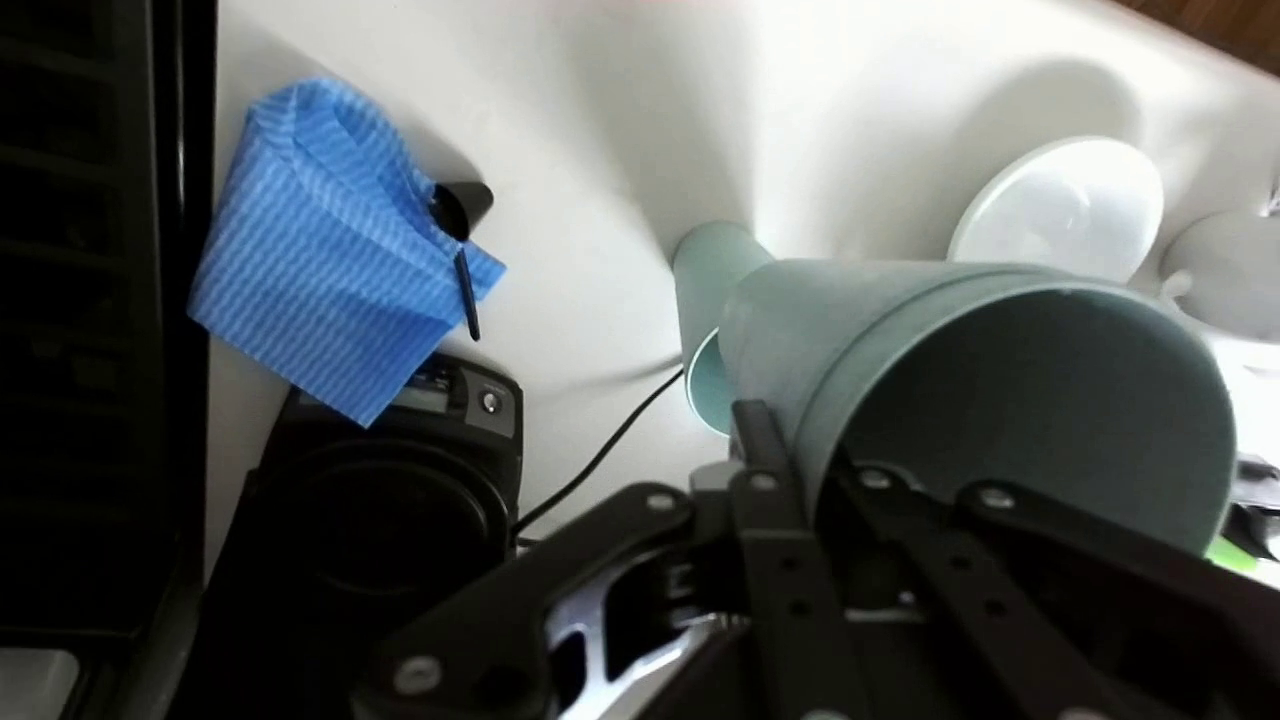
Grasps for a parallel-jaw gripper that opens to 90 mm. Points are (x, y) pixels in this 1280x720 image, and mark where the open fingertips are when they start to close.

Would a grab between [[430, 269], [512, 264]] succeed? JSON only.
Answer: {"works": false, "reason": "misses"}

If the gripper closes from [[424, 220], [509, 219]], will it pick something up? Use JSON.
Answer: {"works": true}

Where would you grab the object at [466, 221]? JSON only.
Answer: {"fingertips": [[432, 214], [499, 215]]}

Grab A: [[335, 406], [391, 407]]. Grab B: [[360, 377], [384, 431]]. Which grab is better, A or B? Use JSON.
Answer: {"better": "B", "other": "slips"}

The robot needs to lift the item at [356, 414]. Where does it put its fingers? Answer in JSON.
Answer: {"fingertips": [[355, 368], [376, 442]]}

